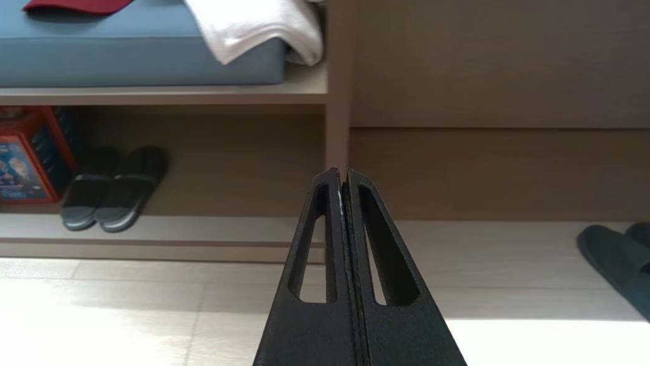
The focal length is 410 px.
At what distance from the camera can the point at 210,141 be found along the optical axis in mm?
1113

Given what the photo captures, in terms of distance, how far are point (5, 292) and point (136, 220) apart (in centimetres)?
31.6

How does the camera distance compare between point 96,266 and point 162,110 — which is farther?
point 162,110

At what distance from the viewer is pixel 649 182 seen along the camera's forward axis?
110.2 cm

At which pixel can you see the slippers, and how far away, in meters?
[640, 275], 0.866 meters

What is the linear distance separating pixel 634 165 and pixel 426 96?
1.953 feet

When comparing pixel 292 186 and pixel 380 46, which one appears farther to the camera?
pixel 380 46

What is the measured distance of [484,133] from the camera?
125.0 cm

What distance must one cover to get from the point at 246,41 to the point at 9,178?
0.698 m

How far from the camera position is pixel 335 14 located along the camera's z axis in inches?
21.63

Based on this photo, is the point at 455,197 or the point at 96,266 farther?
the point at 455,197

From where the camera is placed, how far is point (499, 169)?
1.139m

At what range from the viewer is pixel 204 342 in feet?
2.514

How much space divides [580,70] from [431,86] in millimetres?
402

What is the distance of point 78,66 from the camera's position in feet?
2.034

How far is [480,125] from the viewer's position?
1.273 metres

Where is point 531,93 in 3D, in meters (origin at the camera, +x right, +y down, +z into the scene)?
(0.597, -0.259, 1.203)

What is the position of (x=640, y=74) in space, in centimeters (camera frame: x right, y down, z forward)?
(87.0, -29.9, 116.0)
